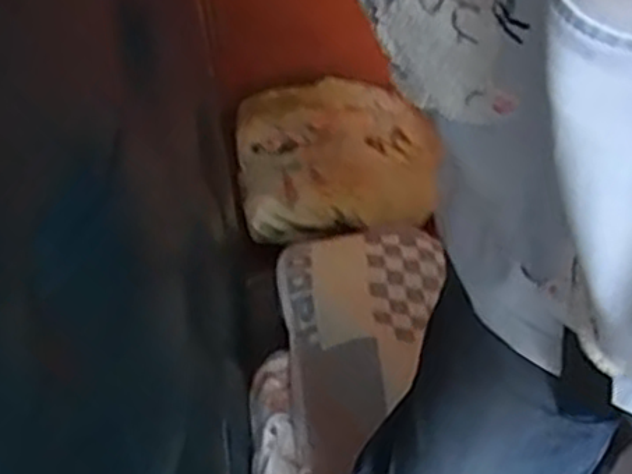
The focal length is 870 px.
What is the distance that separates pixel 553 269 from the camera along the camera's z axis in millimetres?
370

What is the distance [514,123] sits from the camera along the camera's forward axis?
1.013 feet

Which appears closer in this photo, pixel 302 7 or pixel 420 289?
pixel 420 289

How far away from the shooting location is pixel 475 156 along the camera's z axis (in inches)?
13.72

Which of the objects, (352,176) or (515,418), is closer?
(515,418)

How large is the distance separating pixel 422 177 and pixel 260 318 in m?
0.420

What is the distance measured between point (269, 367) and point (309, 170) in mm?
451

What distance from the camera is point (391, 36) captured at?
1.057ft

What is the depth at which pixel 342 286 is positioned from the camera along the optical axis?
102.8 centimetres

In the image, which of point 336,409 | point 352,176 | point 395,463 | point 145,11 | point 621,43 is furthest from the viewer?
point 352,176

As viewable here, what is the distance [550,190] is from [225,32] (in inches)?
52.43

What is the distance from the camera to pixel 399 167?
1410 millimetres

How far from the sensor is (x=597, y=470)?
0.643 meters

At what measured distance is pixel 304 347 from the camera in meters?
1.006

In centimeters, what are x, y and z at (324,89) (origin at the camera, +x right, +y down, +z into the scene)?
(1.5, -27.1, 160.6)

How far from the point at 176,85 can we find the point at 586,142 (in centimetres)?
47.2

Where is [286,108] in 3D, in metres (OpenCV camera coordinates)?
(-0.052, -0.228, 1.539)

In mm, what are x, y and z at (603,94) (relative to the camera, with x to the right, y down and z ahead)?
(75, -37, 227)

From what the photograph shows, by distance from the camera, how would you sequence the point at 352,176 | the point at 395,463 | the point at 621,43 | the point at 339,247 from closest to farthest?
the point at 621,43 < the point at 395,463 < the point at 339,247 < the point at 352,176

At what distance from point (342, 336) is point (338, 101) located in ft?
2.242

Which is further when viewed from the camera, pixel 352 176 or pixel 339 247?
pixel 352 176

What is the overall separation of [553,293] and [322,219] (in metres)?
0.894

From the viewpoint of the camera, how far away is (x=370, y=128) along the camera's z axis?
58.11 inches
